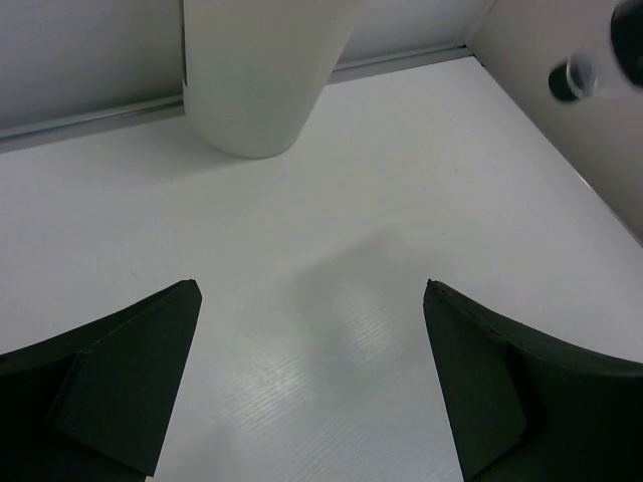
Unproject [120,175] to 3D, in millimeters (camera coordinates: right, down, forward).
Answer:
(-228, -74, 435)

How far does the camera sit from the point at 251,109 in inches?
16.73

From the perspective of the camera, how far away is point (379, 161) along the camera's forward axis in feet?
1.894

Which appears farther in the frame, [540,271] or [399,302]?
[540,271]

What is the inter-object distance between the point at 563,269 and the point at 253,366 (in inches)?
19.31

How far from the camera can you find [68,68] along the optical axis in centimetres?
43.2

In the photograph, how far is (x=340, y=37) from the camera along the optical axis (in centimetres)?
37.0

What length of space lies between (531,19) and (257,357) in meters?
0.830

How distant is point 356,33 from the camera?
2.141ft

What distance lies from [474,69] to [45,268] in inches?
31.57

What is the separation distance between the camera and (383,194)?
54.9cm

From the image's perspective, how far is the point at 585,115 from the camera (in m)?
0.768

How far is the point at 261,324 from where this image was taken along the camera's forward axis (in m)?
0.407

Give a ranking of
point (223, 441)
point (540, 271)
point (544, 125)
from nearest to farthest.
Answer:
point (223, 441), point (540, 271), point (544, 125)

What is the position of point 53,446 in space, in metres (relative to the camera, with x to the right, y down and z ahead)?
(-0.050, 0.038, 0.072)

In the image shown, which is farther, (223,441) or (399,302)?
(399,302)

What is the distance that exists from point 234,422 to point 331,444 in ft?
0.311

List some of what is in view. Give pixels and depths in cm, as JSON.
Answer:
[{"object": "bin", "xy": [266, 80], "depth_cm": 38.8}]
